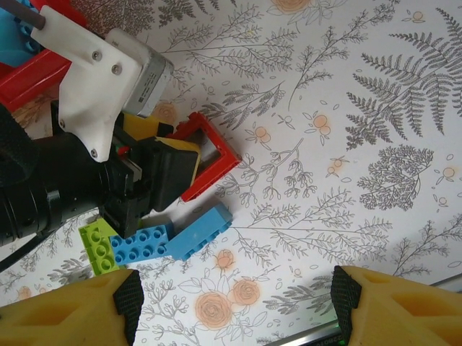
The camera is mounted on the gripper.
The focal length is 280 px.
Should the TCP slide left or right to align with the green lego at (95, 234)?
left
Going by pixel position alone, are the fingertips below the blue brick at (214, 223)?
yes
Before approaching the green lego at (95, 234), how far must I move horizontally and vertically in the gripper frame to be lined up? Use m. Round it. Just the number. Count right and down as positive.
[-0.15, 0.12]
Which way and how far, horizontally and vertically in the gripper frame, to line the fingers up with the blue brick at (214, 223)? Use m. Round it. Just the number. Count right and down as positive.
[-0.02, 0.08]
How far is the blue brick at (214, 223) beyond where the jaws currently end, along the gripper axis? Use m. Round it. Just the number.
0.15
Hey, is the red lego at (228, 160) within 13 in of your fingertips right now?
yes
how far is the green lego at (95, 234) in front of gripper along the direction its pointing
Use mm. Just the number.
182
